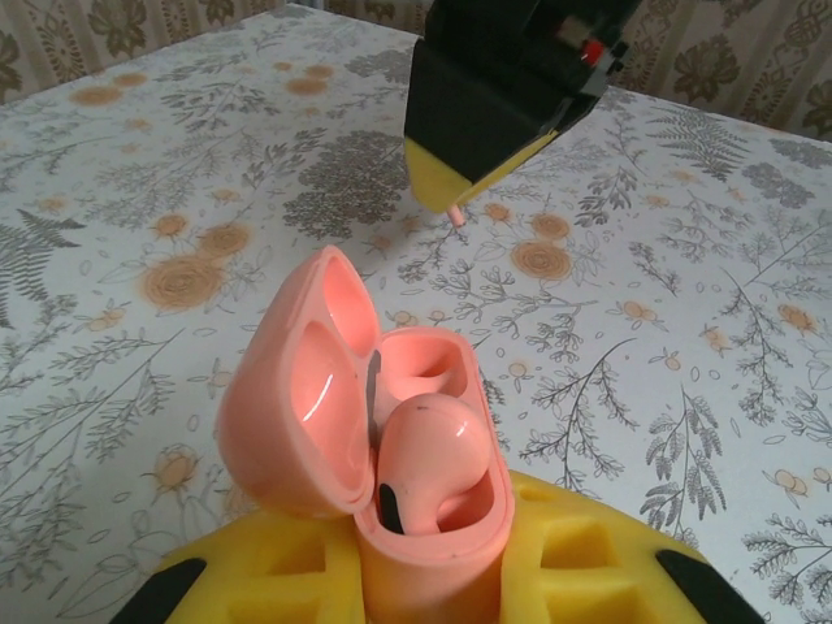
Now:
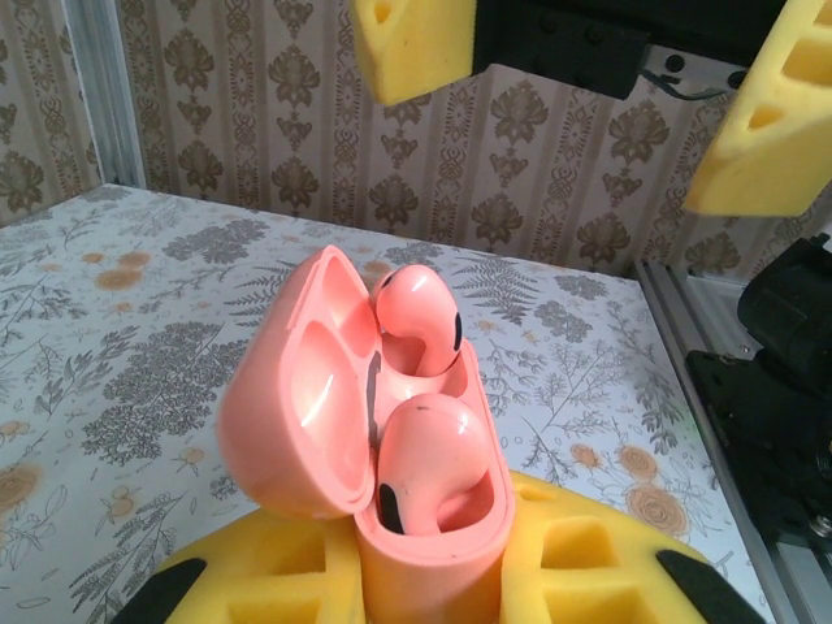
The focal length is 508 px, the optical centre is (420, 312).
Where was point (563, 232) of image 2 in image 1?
[789, 90]
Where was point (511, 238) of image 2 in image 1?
[717, 95]
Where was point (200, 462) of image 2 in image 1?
[389, 248]
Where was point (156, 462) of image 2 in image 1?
[349, 241]
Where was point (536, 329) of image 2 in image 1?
[743, 188]
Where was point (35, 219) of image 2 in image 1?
[230, 28]
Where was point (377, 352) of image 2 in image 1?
moved
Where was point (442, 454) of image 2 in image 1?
moved
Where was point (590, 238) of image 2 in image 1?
[825, 101]
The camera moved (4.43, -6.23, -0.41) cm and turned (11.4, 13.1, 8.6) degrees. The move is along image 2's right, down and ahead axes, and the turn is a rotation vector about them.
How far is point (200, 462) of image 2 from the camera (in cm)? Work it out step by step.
Match in image 1: (389, 248)
Lens distortion: small
Corrected for the turn = (389, 248) rotated by (-11.4, -13.1, -8.6) degrees = (267, 364)
Parallax in y = 364 - 462 = -98 px
Pixels from centre = 364 - 312 = 52 px
Depth = (focal length * move down - pixels from centre * move ahead) / parallax = (508 * (-6.23) - 52 * (-0.41)) / (-98) = (-3164.84 - (-21.32)) / (-98) = -3143.52 / (-98) = 32.1 cm
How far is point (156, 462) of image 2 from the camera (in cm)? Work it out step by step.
Match in image 1: (349, 241)
Lens distortion: small
Corrected for the turn = (349, 241) rotated by (-11.4, -13.1, -8.6) degrees = (222, 363)
Parallax in y = 363 - 462 = -99 px
Pixels from centre = 363 - 312 = 51 px
Depth = (focal length * move down - pixels from centre * move ahead) / parallax = (508 * (-6.23) - 51 * (-0.41)) / (-99) = (-3164.84 - (-20.91)) / (-99) = -3143.93 / (-99) = 31.8 cm
